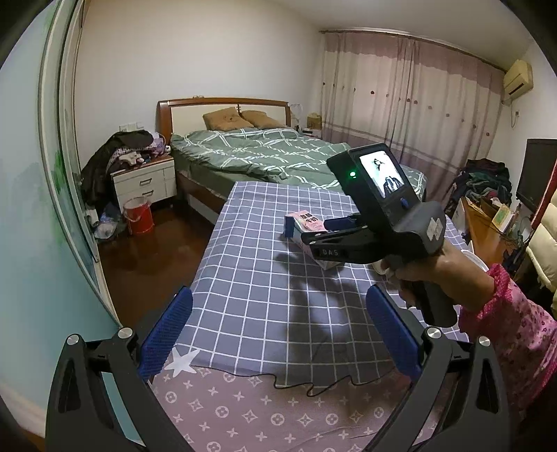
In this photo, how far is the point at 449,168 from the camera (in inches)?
81.50

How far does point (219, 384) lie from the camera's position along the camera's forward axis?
16.5 cm

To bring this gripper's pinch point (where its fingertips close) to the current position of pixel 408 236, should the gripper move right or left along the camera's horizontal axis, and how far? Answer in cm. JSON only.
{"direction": "right", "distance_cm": 10.7}

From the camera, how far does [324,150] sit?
1908 mm

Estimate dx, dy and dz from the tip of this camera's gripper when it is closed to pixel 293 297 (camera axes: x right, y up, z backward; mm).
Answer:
(23, -56, -144)

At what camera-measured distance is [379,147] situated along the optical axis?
0.208 meters

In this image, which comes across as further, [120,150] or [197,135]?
[197,135]

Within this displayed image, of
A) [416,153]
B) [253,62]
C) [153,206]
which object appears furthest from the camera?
[416,153]

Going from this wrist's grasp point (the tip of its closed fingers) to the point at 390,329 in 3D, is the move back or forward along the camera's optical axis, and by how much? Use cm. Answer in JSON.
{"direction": "back", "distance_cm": 5.1}

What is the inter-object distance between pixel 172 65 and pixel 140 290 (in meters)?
2.066

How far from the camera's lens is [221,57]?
179.5cm

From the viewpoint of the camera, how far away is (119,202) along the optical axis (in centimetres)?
140.1

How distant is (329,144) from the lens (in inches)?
87.26

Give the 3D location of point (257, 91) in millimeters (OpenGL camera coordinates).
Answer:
(-245, 1797, -2377)

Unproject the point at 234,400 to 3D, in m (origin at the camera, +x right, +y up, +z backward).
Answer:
(-0.039, -0.163, -0.153)

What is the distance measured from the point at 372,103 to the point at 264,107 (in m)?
1.598

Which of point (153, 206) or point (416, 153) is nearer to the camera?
point (153, 206)

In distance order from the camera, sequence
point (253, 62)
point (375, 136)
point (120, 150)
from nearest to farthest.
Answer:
point (120, 150) < point (253, 62) < point (375, 136)

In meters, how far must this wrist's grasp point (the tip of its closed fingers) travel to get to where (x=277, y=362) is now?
0.123

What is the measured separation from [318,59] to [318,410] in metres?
4.071

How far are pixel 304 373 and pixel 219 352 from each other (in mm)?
93

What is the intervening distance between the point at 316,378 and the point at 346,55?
378.7 centimetres

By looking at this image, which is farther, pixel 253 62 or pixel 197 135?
pixel 253 62

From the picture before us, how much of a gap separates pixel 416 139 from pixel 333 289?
3.034 metres

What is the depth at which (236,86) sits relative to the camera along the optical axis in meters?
2.136

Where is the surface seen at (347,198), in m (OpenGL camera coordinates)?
(0.180, 0.077, -0.520)

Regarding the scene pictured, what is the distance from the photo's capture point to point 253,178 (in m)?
1.221
